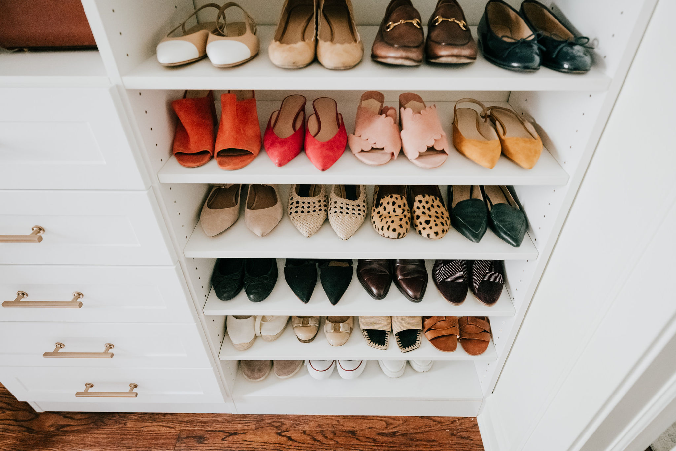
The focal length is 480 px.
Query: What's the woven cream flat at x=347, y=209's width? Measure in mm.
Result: I'd say 89 mm.
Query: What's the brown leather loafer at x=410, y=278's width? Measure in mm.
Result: I'd say 87 mm.
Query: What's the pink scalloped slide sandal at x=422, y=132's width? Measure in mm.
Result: I'd say 87 mm.
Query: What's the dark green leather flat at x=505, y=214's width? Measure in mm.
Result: I'd say 83 mm.
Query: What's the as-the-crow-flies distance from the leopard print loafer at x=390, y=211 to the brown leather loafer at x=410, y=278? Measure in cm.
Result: Around 20.6 cm.
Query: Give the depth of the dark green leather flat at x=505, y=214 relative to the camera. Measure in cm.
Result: 109.1 cm.
